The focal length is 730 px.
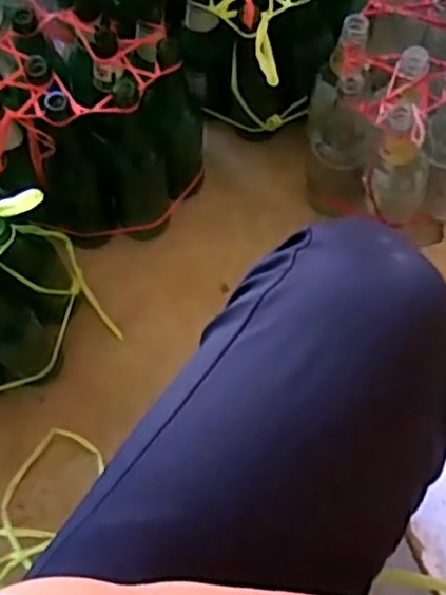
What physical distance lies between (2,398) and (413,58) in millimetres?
587

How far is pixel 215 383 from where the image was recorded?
15.55 inches

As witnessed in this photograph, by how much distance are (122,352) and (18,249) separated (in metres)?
0.23

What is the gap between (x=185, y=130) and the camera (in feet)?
2.74

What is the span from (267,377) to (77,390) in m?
0.53

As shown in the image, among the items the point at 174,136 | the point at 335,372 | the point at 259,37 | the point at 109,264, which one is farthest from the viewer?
the point at 109,264

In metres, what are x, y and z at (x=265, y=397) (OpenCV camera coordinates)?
(0.022, 0.051, 0.381)

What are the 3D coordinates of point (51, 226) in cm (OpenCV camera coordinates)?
(-20.5, -8.5, 85.2)

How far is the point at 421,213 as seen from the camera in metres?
0.91

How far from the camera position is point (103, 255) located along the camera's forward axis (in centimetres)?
91.4

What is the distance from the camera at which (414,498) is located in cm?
42.5

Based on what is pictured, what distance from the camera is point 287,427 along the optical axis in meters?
0.38

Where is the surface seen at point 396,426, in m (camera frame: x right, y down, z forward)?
(0.092, 0.068, 0.396)

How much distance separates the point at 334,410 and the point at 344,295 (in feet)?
0.20

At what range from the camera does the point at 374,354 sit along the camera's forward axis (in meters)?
0.38

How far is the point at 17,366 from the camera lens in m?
0.76

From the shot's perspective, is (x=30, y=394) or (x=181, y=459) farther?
(x=30, y=394)

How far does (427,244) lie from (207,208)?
0.28 meters

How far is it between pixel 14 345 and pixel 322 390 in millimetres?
445

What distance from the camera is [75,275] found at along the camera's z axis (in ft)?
2.77

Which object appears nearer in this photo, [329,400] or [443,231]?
[329,400]

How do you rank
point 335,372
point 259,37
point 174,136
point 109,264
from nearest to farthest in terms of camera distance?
point 335,372
point 259,37
point 174,136
point 109,264
